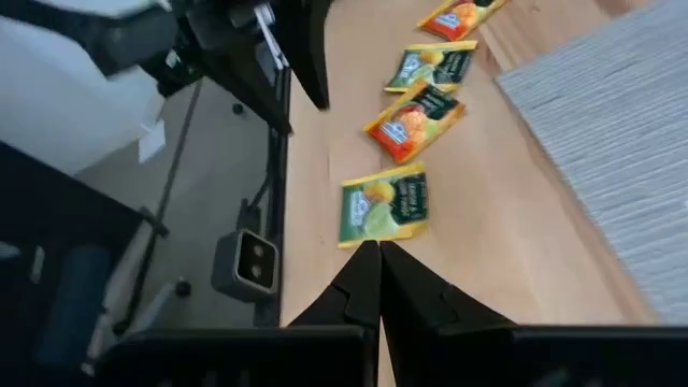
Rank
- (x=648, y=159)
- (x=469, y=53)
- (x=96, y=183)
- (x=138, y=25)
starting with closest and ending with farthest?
(x=138, y=25) < (x=648, y=159) < (x=469, y=53) < (x=96, y=183)

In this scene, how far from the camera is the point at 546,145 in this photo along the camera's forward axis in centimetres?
25.0

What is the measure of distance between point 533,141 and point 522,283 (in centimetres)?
10.8

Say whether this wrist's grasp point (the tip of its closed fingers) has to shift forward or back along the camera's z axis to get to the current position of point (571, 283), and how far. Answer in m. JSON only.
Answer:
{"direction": "forward", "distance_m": 0.089}

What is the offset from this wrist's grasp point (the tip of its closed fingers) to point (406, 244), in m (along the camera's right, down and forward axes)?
(0.032, 0.019, 0.152)

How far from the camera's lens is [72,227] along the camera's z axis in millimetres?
1717

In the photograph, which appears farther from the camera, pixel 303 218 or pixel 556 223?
pixel 303 218

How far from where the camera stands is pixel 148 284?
5.990 ft

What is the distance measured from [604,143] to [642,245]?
74 mm

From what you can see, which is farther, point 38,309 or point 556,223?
point 38,309

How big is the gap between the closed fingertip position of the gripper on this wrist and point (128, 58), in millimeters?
151

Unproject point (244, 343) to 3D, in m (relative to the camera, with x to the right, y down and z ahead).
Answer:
(-0.011, 0.015, 0.035)

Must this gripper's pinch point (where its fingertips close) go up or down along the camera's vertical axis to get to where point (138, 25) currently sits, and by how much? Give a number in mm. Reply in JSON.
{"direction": "up", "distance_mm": 97}

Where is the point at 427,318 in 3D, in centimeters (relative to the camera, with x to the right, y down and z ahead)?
(1.3, 2.2, 6.1)

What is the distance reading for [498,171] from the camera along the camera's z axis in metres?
0.257

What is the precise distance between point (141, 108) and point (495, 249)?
3.169 m

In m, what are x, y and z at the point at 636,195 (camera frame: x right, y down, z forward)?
(0.171, 0.000, 0.206)

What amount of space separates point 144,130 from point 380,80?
3067mm

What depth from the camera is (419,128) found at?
31.1 centimetres

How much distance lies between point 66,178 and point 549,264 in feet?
7.214

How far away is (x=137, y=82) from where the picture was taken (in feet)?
8.627

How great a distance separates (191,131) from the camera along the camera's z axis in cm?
253.3

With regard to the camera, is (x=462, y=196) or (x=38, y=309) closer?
(x=462, y=196)

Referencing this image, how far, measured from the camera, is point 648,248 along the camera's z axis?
0.190m

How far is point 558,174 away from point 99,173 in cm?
355.0

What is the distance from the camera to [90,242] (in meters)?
1.790

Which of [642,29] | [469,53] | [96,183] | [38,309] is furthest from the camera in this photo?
[96,183]
